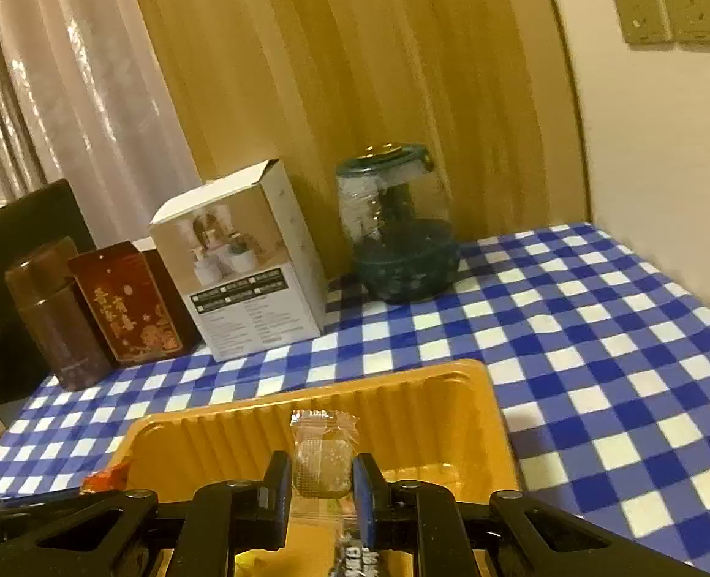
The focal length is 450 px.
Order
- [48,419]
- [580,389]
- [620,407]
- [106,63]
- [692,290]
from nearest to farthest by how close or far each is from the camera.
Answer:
[620,407]
[580,389]
[692,290]
[48,419]
[106,63]

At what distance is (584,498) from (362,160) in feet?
1.224

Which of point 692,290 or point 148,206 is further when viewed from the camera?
point 148,206

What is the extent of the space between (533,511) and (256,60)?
553 mm

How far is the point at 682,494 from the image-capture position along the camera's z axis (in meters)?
0.209

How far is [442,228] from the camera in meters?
0.476

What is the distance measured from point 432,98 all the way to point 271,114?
197 millimetres

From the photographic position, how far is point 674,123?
0.348 metres

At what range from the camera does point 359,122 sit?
0.541 meters

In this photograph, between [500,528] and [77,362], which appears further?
[77,362]

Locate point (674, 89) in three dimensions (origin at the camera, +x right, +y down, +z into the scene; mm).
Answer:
(303, -200, 327)

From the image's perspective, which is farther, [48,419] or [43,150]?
[43,150]

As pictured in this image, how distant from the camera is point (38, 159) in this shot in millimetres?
1283

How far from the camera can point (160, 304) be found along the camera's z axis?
0.515 meters

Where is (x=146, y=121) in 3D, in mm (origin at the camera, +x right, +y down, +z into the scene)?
(-659, -564, 1313)

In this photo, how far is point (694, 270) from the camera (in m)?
0.376

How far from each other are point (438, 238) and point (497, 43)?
27.8 cm

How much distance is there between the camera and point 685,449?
9.29 inches

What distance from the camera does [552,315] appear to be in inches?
16.50

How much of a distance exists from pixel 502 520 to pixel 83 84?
5.374ft

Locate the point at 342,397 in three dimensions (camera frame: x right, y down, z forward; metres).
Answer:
(-0.008, 0.071, 0.293)

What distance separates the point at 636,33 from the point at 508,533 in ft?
1.595

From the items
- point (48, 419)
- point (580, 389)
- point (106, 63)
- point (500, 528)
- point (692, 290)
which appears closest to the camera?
point (500, 528)
